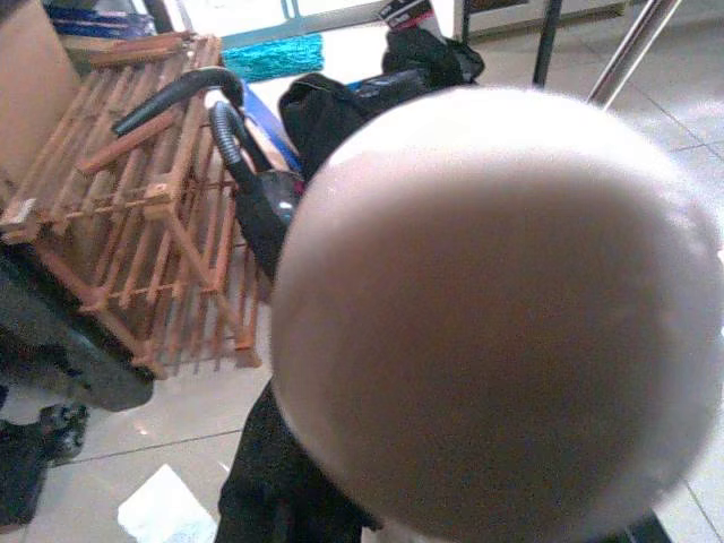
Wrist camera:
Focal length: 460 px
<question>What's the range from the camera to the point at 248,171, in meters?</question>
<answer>Approximately 0.84 meters.</answer>
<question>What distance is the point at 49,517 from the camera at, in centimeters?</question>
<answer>That's 80 centimeters.</answer>
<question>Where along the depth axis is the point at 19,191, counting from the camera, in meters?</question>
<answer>Estimated at 0.66 meters.</answer>
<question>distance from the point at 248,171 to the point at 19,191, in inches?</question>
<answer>approx 14 inches</answer>
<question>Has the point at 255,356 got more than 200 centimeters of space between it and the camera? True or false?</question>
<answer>false</answer>
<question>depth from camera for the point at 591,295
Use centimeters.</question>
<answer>About 5 centimeters.</answer>
